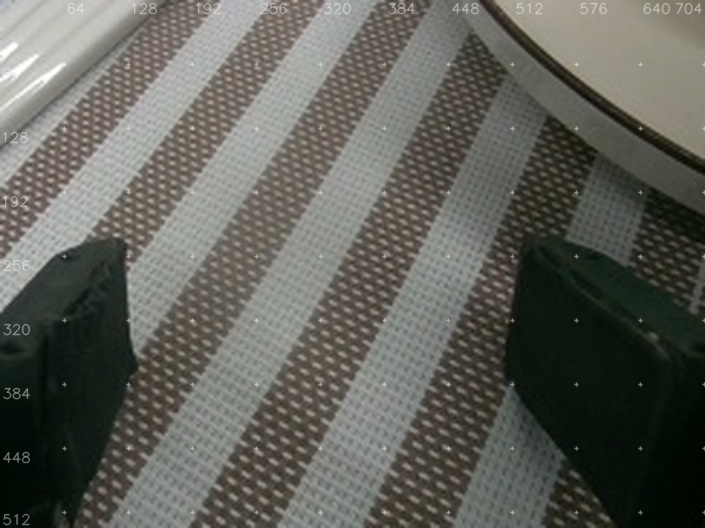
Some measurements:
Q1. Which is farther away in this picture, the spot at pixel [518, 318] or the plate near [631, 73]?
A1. plate near [631, 73]

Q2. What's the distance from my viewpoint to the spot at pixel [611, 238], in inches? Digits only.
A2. 4.9

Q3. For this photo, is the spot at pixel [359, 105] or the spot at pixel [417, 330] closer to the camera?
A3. spot at pixel [417, 330]

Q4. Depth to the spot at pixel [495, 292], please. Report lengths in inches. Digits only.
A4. 4.6

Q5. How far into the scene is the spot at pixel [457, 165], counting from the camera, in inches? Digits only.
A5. 5.0

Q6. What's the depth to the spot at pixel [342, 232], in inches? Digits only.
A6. 4.7

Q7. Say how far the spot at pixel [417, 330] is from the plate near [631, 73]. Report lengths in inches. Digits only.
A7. 2.9

